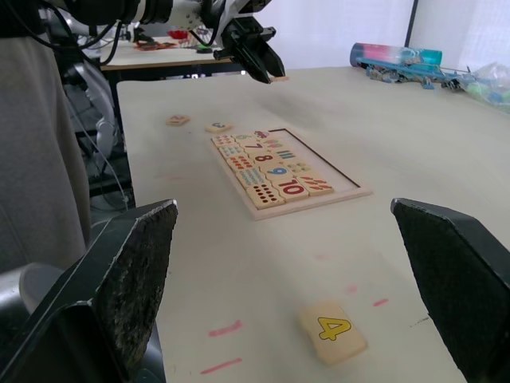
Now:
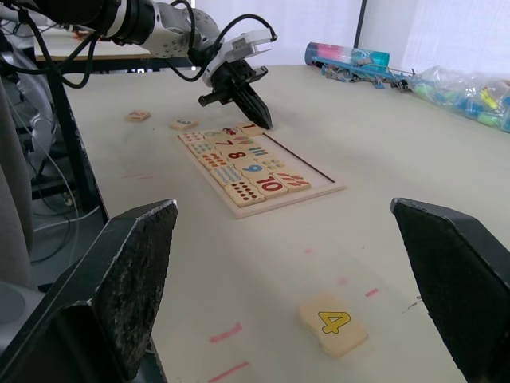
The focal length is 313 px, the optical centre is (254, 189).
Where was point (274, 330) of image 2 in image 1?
[272, 331]
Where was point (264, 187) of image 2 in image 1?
[286, 190]
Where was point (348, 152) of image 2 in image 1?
[381, 156]
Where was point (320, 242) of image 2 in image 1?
[334, 248]
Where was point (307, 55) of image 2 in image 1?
[352, 56]
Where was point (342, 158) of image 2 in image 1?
[373, 163]
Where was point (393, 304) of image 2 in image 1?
[401, 316]
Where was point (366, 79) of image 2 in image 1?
[414, 79]
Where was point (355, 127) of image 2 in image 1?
[392, 130]
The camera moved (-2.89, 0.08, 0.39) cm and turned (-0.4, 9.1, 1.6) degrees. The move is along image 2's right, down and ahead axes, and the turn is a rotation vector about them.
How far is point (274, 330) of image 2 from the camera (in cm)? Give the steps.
In image 1: (272, 331)
Lens distortion: small
Without the rotation = (272, 331) rotated by (0.4, -9.1, -1.6) degrees = (226, 329)
Disparity in x = 226 - 274 = -48 px
Pixels from centre = 226 - 254 = -28 px
Depth = (focal length * move right - pixels from centre * move ahead) / disparity = (313 * (-2.89) - (-28) * 0.39) / (-48) = (-904.57 - (-10.92)) / (-48) = -893.65 / (-48) = 18.6 cm
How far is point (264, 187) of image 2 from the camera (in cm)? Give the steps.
In image 1: (286, 190)
Lens distortion: small
Without the rotation = (286, 190) rotated by (0.4, -9.1, -1.6) degrees = (236, 188)
Disparity in x = 236 - 264 = -28 px
Pixels from centre = 236 - 254 = -18 px
Depth = (focal length * move right - pixels from centre * move ahead) / disparity = (313 * (-2.89) - (-18) * 0.39) / (-28) = (-904.57 - (-7.02)) / (-28) = -897.55 / (-28) = 32.1 cm
